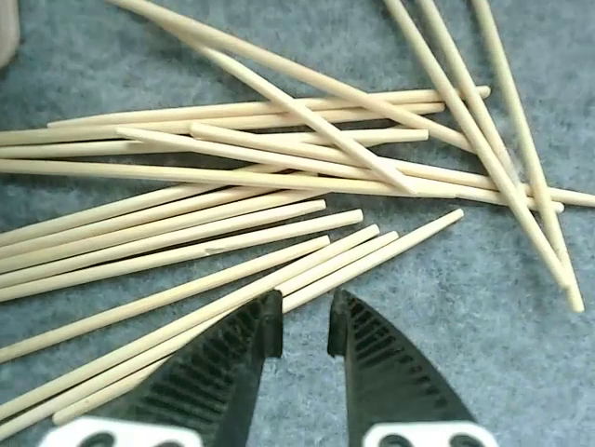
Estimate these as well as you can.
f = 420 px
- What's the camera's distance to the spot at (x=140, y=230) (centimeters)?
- About 17.6 centimeters.
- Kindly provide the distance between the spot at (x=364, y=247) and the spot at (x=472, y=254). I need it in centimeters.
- About 4.9 centimeters.
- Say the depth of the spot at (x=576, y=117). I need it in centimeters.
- About 18.9 centimeters.
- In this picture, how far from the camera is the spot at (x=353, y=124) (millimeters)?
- About 186 millimeters.
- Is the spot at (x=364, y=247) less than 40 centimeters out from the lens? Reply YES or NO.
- YES.
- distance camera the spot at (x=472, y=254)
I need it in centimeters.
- About 18.6 centimeters.
